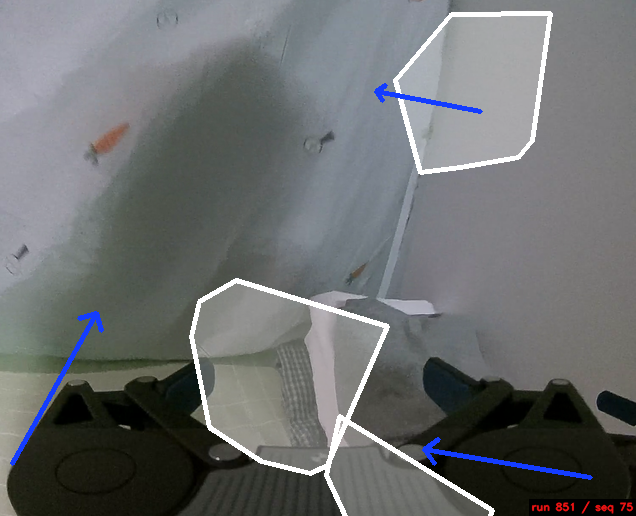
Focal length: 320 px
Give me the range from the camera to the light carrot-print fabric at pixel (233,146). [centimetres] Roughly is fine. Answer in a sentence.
The camera is 40 cm from the light carrot-print fabric at pixel (233,146).
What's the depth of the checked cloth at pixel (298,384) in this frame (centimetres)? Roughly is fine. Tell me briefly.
Approximately 46 cm.
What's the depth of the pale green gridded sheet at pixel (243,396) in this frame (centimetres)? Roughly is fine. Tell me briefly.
48 cm or so.
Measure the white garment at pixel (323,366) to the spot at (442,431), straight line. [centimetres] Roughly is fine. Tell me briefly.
About 35 cm.
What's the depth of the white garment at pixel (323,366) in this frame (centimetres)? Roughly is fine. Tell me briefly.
About 40 cm.
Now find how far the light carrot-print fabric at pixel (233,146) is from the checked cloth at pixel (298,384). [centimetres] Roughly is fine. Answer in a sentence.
I get 36 cm.
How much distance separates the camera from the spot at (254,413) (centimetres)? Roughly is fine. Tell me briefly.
45 cm or so.
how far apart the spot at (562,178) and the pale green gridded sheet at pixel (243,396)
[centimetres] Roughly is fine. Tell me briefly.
Around 60 cm.
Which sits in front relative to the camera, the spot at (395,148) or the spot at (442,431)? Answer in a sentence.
The spot at (442,431) is in front.
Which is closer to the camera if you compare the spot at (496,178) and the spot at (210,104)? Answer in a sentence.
It looks like the spot at (210,104) is nearer.
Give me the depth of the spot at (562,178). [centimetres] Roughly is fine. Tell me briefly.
Close to 35 cm.
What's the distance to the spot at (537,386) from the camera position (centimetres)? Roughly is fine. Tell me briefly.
Somewhere near 36 cm.
